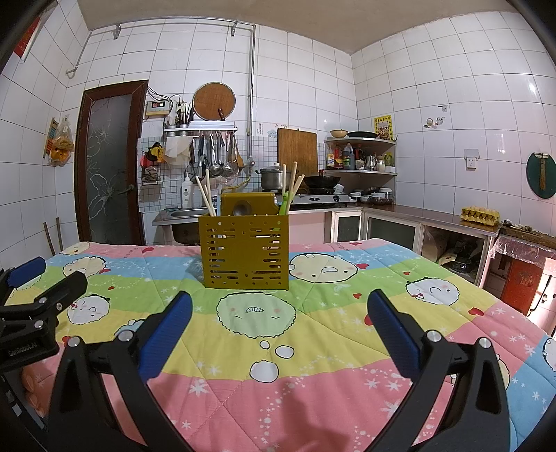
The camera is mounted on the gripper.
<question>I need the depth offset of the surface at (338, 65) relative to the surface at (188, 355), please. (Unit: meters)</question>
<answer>1.778 metres</answer>
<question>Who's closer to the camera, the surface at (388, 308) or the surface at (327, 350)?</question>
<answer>The surface at (388, 308)</answer>
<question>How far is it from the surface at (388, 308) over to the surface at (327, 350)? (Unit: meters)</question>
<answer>0.161 metres</answer>
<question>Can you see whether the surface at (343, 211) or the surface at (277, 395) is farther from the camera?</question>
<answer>The surface at (343, 211)</answer>
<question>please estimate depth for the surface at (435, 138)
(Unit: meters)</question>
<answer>1.401 metres</answer>
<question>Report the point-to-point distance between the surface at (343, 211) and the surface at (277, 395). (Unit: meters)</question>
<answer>1.536 metres</answer>
